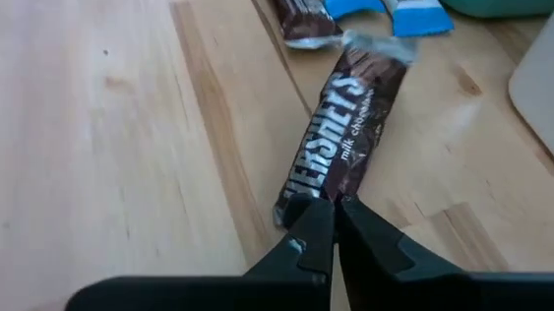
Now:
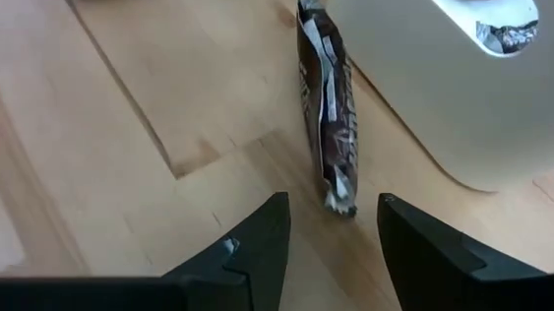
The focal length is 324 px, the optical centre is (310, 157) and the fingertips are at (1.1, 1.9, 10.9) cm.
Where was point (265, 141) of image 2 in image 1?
[451, 214]
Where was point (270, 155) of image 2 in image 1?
[455, 230]
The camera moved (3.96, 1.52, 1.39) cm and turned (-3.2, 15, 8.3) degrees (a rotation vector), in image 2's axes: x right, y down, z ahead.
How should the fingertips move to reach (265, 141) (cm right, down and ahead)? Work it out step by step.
In image 1: (451, 214)
Lens distortion: small
With the camera's turn undone = (451, 214) rotated by (3.2, -15, -8.3) degrees = (363, 179)
Shift in x = 363 - 265 = 98 px
Pixels from centre = 363 - 310 = 53 px
Depth = (focal length * move right - pixels from centre * move ahead) / shift = (324 * 3.96 - 53 * 1.39) / 98 = (1283.04 - 73.67) / 98 = 1209.37 / 98 = 12.3 cm
Right of the camera = (x - centre x) * depth / focal length = (265 - 310) * 12.3 / 324 = -1.7 cm
Down from the camera = (y - centre y) * depth / focal length = (141 - 157) * 12.3 / 324 = -0.6 cm
From the fingertips = (right, down, depth) - fingertips = (-1.7, -0.6, 12.3) - (1.1, 1.9, 10.9) = (-2.8, -2.5, 1.4) cm
Would the fingertips close on that exact spot? no
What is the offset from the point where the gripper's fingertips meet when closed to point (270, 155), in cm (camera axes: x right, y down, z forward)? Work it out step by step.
In image 1: (455, 230)
Lens distortion: small
With the camera's turn undone = (455, 230) rotated by (3.2, -15, -8.3) degrees = (368, 192)
Shift in x = 368 - 270 = 98 px
Pixels from centre = 368 - 310 = 58 px
Depth = (focal length * move right - pixels from centre * move ahead) / shift = (324 * 3.96 - 58 * 1.39) / 98 = (1283.04 - 80.62) / 98 = 1202.42 / 98 = 12.3 cm
Right of the camera = (x - centre x) * depth / focal length = (270 - 310) * 12.3 / 324 = -1.5 cm
Down from the camera = (y - centre y) * depth / focal length = (155 - 157) * 12.3 / 324 = -0.1 cm
From the fingertips = (right, down, depth) - fingertips = (-1.5, -0.1, 12.3) - (1.1, 1.9, 10.9) = (-2.6, -2.0, 1.4) cm
Would the fingertips close on that exact spot? no
